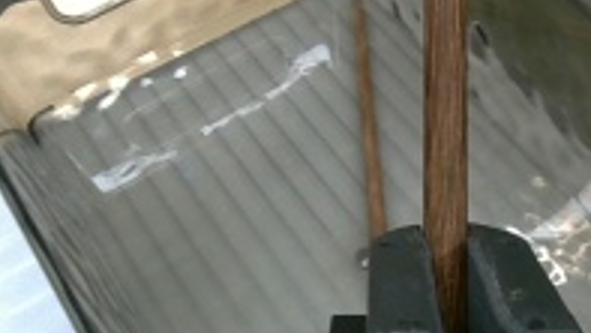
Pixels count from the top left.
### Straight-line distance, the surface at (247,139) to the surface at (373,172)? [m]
0.05m

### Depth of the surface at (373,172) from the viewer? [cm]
24cm

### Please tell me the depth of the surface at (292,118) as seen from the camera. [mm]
258mm

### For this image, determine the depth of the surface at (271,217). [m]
0.24m

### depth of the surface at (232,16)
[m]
0.29m

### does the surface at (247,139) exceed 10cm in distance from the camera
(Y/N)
Y

